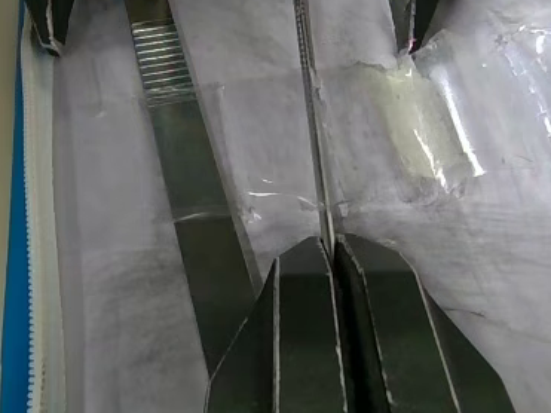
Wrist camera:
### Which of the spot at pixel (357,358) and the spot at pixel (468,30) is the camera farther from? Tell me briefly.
The spot at pixel (468,30) is deeper.

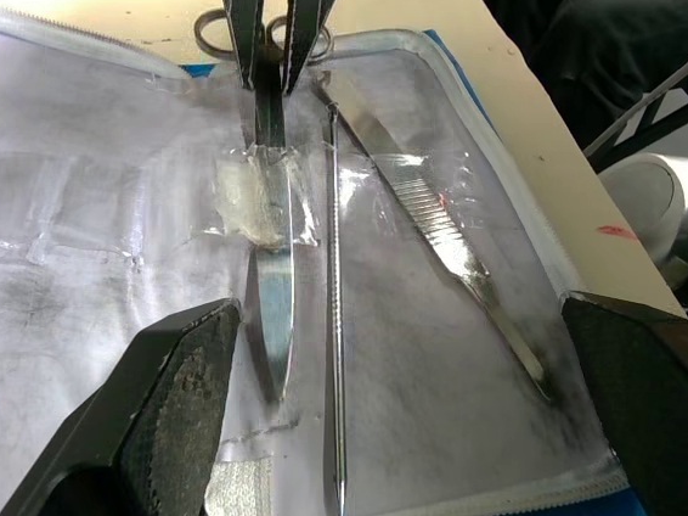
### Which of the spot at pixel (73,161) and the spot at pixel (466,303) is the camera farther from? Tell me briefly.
The spot at pixel (73,161) is deeper.

